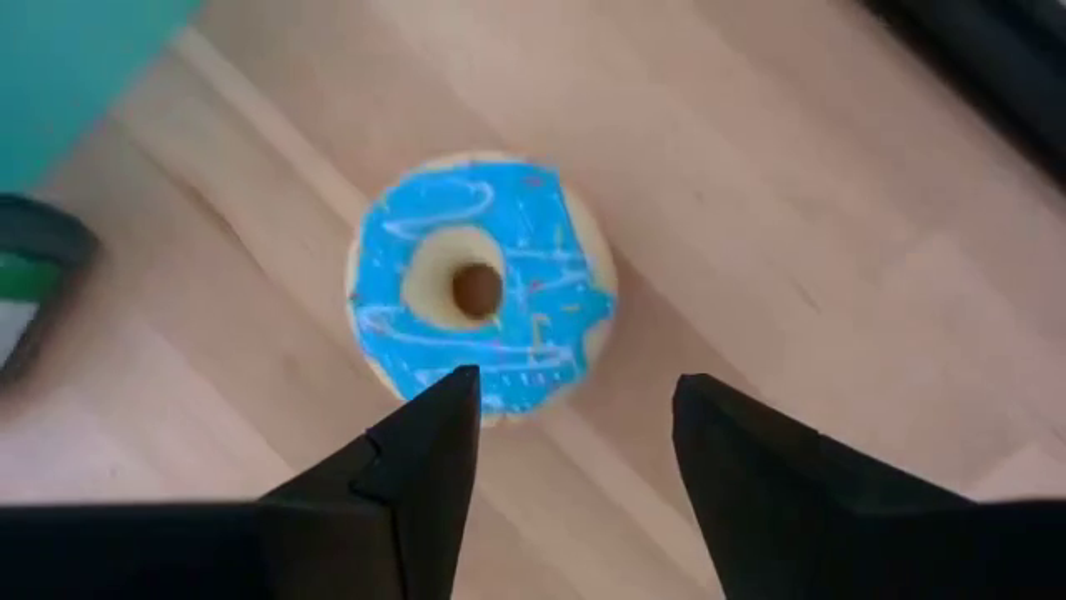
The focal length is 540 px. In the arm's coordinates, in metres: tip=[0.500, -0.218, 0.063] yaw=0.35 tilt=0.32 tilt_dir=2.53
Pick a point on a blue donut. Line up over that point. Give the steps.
Blue donut: at (480, 285)
Where the gripper would land: (598, 350)
Offset right in the image ≈ -0.037 m
Offset up in the image ≈ 0.017 m
Image right, in the arm's axes = (cos(yaw), sin(yaw)) = (cos(0.35), sin(0.35)) = (0.939, 0.343)
Image up, in the arm's axes = (-sin(yaw), cos(yaw)) = (-0.343, 0.939)
Move = offset right * image right + offset up * image up = -0.037 * (0.939, 0.343) + 0.017 * (-0.343, 0.939) = (-0.041, 0.003) m
Goal = tip + move = (0.500, -0.218) + (-0.041, 0.003) = (0.459, -0.215) m
Length of the move = sqrt((-0.041)^2 + 0.003^2) = 0.041 m
Lined up already (within 0.02 m)? 0.041 >= 0.02, so no
